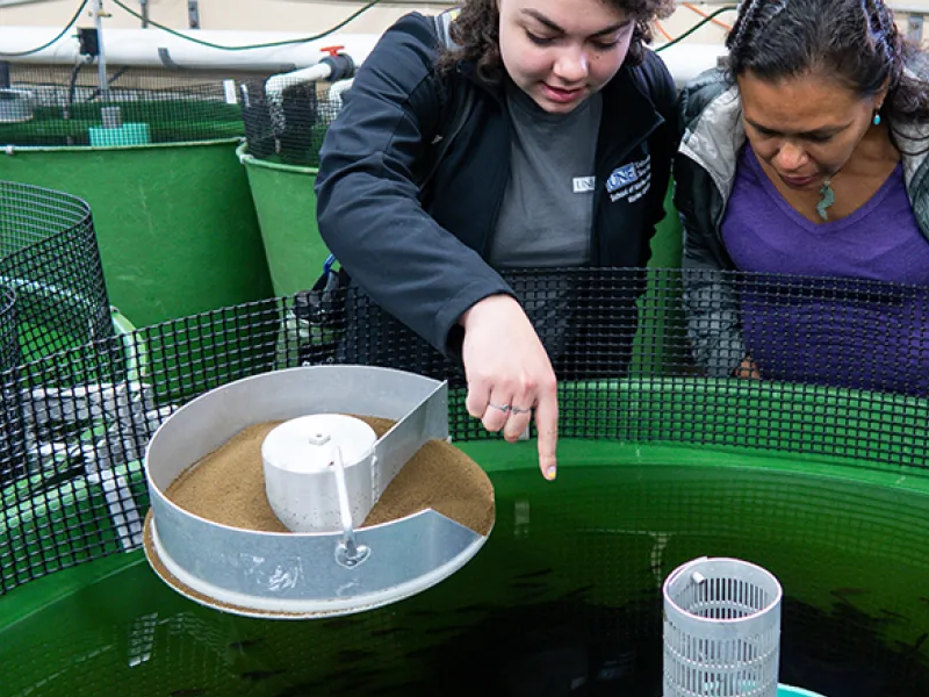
For the green fiberglass tank in background @ (x=105, y=166) versus the black zip-up jacket @ (x=467, y=179), the deeper object is the green fiberglass tank in background.
The depth of the metal feeder cone @ (x=307, y=496) is 1.30 meters.
The width across the metal feeder cone @ (x=307, y=496) works out to 0.32 meters.
